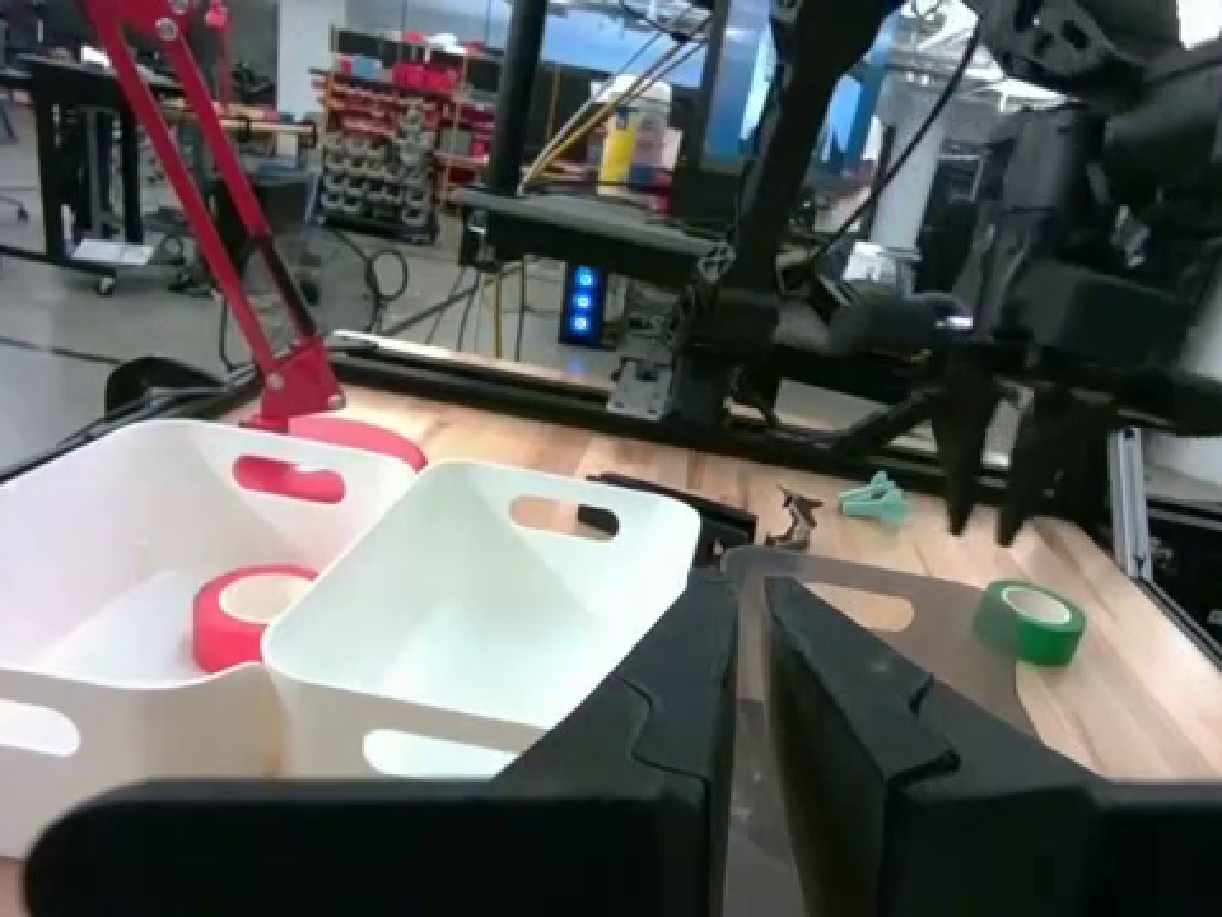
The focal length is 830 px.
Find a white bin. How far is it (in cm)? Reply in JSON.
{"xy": [449, 640], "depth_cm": 41.5}
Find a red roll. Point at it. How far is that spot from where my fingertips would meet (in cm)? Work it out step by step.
Where the fingertips would meet: pixel (750, 611), depth ≈ 11.0 cm
Red roll: pixel (250, 594), depth ≈ 36.2 cm
Forward = object depth − fingertip depth = 36.2 − 11.0 = 25.2 cm
Right of the fingertips ≈ -19.7 cm
Down from the fingertips ≈ 3.8 cm
Distance = √(forward² + right² + down²) = √(25.2² + (-19.7)² + 3.8²) = 32.2 cm
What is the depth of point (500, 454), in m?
0.687
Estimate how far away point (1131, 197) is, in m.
0.361
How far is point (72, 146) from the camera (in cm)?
351.9
